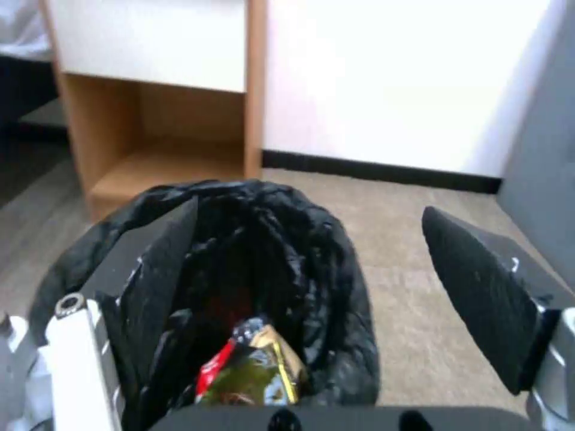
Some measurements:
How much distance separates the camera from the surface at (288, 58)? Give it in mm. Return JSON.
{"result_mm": 859}
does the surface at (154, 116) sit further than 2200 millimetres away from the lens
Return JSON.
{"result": false}
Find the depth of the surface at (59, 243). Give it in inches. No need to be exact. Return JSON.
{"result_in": 25}
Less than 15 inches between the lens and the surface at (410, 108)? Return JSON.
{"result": false}
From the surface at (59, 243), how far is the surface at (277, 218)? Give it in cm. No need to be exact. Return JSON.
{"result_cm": 58}
